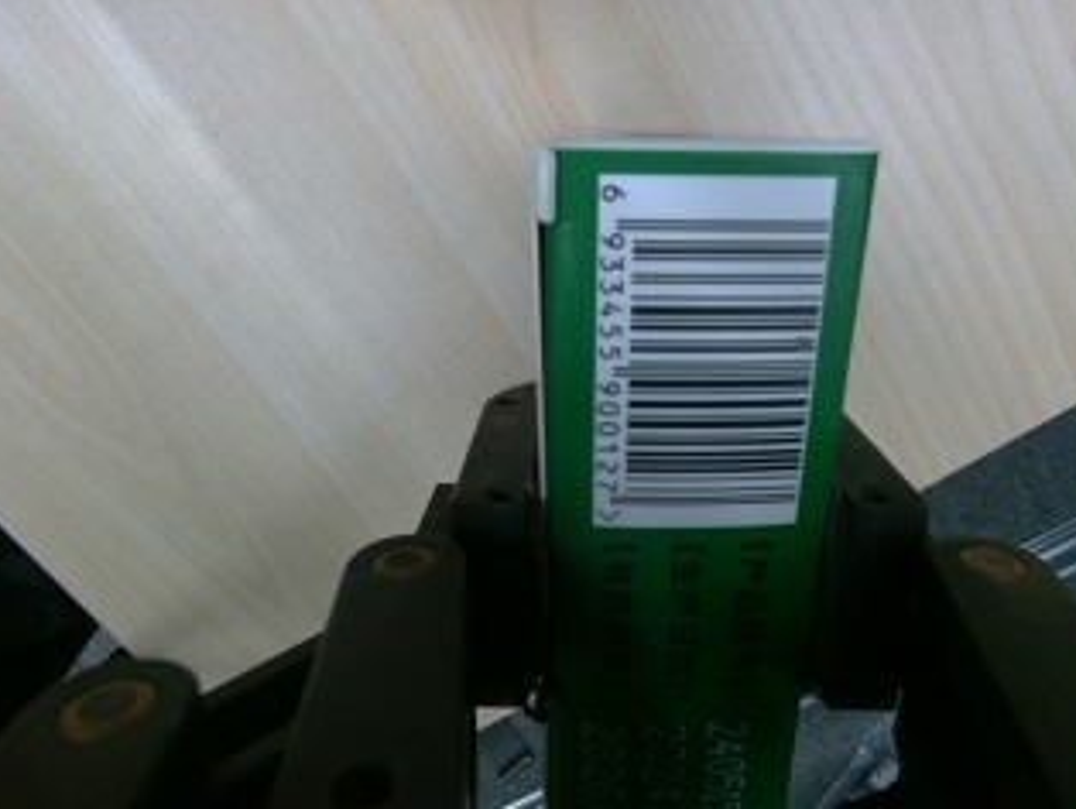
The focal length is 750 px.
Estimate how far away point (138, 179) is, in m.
0.224
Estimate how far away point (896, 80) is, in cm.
22.3
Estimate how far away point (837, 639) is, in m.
0.080
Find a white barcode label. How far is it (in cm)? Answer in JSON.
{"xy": [714, 238], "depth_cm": 6.8}
